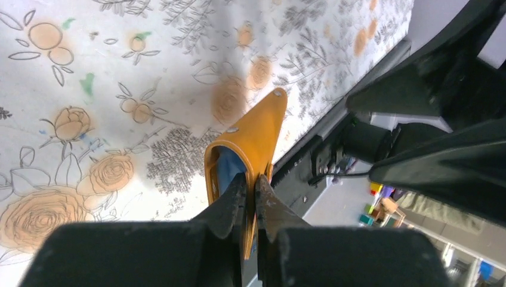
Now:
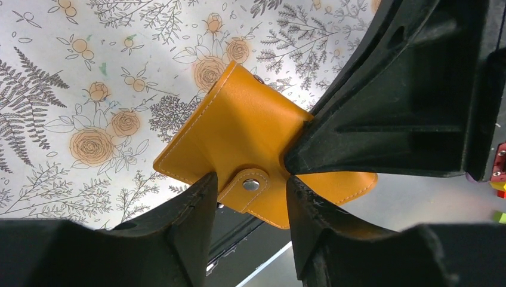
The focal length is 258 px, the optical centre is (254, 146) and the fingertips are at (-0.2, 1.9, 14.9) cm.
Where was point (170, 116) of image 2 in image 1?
[176, 157]
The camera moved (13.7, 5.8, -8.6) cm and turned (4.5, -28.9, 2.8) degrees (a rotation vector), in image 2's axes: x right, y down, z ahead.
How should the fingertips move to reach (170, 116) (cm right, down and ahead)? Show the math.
Same point in image 1: (176, 157)
Lens distortion: small
Corrected for the turn = (176, 157) rotated by (-4.5, 28.9, -2.8) degrees = (310, 178)
Disparity in x = 310 - 170 = 140 px
Pixels from centre = 310 - 254 = 56 px
Depth = (focal length * move right - pixels from centre * move ahead) / disparity = (258 * 13.7 - 56 * (-8.6)) / 140 = (3534.6 - (-481.6)) / 140 = 4016.2 / 140 = 28.7 cm
Right of the camera = (x - centre x) * depth / focal length = (170 - 254) * 28.7 / 258 = -9.3 cm
Down from the camera = (y - centre y) * depth / focal length = (116 - 146) * 28.7 / 258 = -3.3 cm
Offset = (right, down, depth) - fingertips = (-9.3, -3.3, 28.7) - (-0.2, 1.9, 14.9) = (-9.1, -5.2, 13.8) cm
If I closed now, would that point be between the fingertips? no
